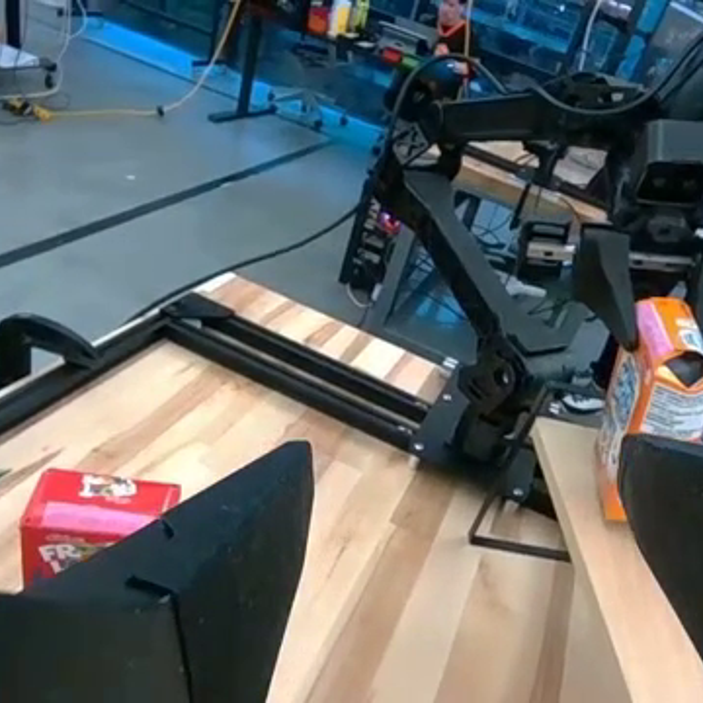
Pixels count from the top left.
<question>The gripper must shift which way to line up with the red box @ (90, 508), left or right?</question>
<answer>left</answer>
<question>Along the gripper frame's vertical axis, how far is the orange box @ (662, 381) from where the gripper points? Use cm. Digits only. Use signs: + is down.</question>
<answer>8.4</answer>
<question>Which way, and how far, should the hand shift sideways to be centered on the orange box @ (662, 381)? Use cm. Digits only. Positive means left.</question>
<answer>-13.9</answer>
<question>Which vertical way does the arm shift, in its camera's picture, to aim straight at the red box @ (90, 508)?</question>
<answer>down</answer>
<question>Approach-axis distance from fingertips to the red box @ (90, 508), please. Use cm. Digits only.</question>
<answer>18.9</answer>
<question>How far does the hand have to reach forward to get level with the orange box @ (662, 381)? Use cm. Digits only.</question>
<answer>24.6</answer>
